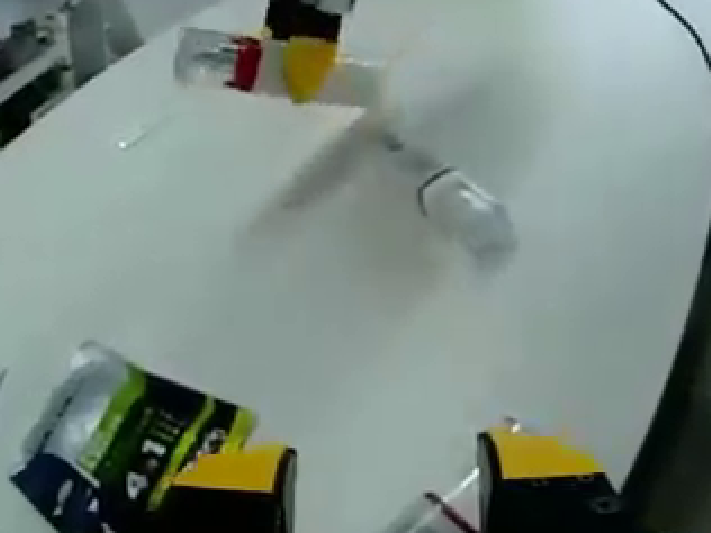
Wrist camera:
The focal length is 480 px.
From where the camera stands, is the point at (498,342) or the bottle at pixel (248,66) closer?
The point at (498,342)
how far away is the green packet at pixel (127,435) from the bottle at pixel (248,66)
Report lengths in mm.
~234 mm
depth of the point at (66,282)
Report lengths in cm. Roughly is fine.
~36 cm
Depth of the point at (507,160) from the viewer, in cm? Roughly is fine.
~30 cm
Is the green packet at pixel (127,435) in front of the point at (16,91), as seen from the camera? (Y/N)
Y
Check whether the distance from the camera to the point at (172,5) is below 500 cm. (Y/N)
Y
